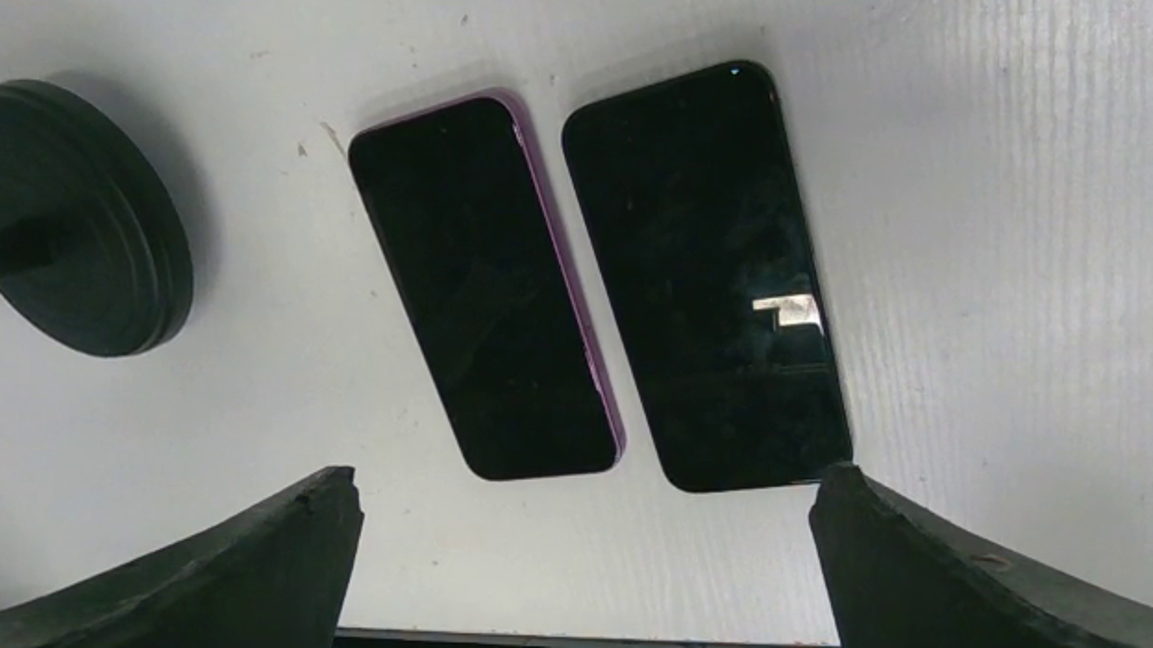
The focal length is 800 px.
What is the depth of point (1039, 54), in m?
0.220
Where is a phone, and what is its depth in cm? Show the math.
Position in the image: (674, 149)
Edge pixels: (660, 84), (768, 485)
Size in pixels = sqrt((768 - 660)^2 + (485 - 84)^2) = 415 px
Physical size: about 14.6 cm
Distance = focal length * physical size / size in pixels = 800 * 14.6 / 415 = 28.1 cm
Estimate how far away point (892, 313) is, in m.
0.263
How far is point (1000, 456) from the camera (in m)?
0.270
